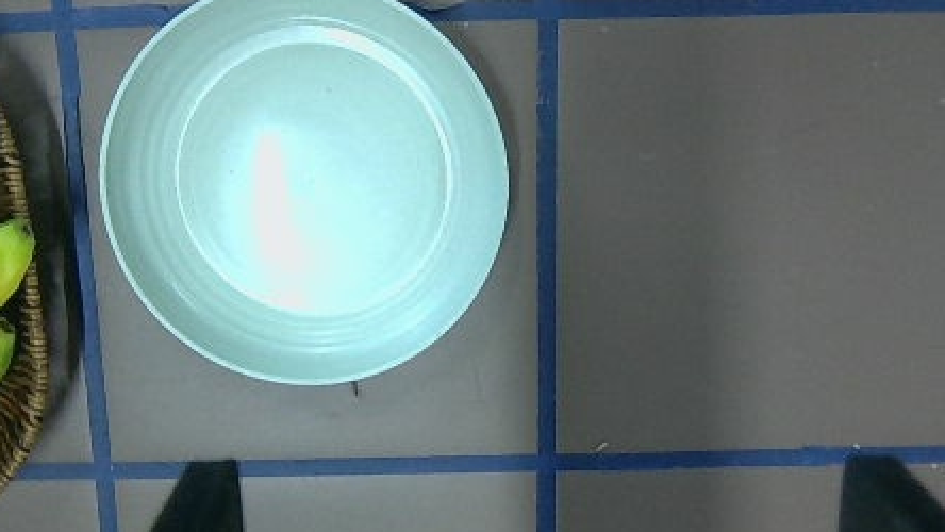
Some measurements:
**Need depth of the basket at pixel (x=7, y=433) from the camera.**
Around 49.5 cm.

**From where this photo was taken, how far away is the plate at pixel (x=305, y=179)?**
Around 49.4 cm.

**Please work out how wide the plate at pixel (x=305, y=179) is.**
Around 19.7 cm.

